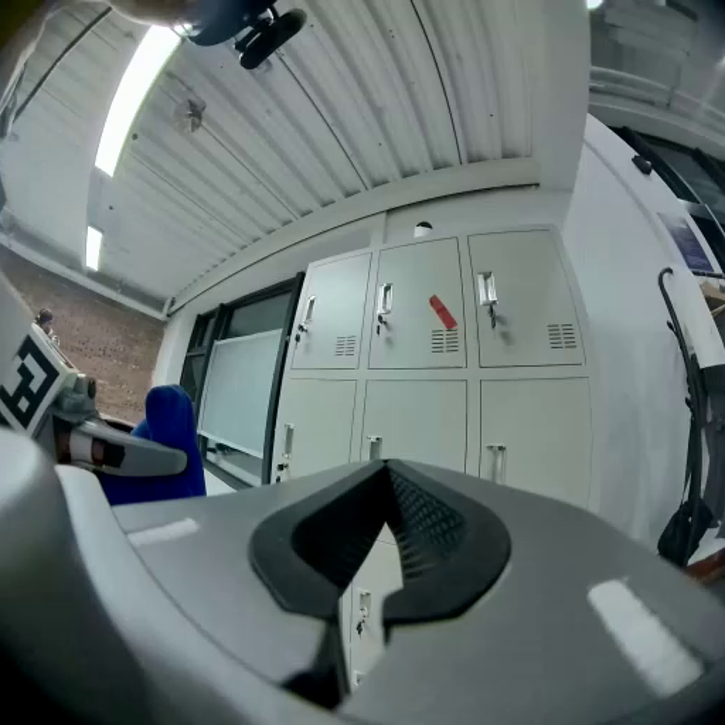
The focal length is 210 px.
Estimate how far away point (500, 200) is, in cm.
107.8
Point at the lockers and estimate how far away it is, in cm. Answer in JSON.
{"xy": [426, 353], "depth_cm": 52.1}
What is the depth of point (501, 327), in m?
0.471
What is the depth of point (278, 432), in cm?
61.7
